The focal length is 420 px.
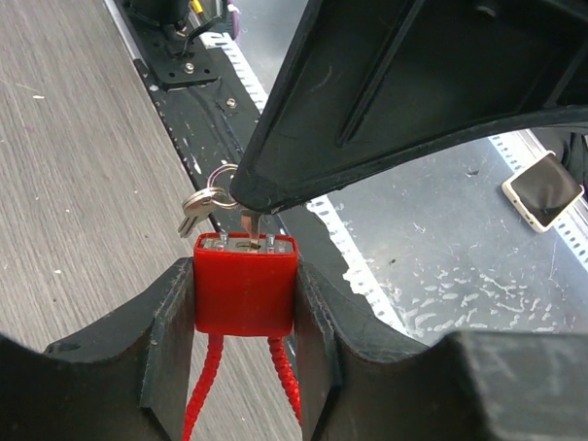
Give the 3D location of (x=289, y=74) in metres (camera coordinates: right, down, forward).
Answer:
(-0.002, -0.039, 0.111)

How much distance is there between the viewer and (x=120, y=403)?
5.8 centimetres

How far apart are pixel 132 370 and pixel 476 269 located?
48.5 cm

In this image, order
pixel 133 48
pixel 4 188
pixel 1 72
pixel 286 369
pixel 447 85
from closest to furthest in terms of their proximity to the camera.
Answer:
1. pixel 447 85
2. pixel 286 369
3. pixel 4 188
4. pixel 1 72
5. pixel 133 48

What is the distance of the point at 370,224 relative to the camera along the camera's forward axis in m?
0.446

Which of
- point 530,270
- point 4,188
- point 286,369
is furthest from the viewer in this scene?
point 530,270

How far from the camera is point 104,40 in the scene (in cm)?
39.6

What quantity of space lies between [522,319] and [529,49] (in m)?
0.455

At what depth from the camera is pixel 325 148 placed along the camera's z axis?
119 millimetres

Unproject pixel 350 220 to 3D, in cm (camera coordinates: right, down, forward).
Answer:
(5.6, -0.1, 43.6)

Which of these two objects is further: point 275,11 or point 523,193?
point 523,193

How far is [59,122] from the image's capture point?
1.094ft

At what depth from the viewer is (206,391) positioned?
0.510 ft

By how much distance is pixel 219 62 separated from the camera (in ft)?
1.483

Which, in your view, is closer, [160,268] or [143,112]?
[160,268]

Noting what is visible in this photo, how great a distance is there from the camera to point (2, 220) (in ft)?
0.915

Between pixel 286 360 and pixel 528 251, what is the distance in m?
0.503

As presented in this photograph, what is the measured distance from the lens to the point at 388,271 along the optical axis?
42.8cm

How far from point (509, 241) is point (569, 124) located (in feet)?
1.585

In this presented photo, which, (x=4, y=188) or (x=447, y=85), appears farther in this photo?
(x=4, y=188)

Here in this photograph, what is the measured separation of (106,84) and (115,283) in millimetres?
193

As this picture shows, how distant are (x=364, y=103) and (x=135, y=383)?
87 millimetres

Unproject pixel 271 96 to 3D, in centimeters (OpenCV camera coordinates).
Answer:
(-0.6, -3.4, 11.5)
